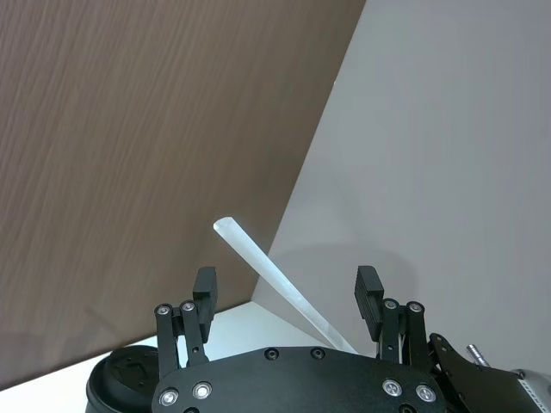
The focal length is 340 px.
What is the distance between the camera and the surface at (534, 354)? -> About 614mm from the camera.
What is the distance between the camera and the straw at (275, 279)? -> About 168mm from the camera.
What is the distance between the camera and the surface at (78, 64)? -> About 304mm from the camera.
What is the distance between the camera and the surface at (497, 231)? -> About 641mm from the camera.
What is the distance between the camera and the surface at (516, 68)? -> About 625mm from the camera.
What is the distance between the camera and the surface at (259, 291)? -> About 848mm from the camera.
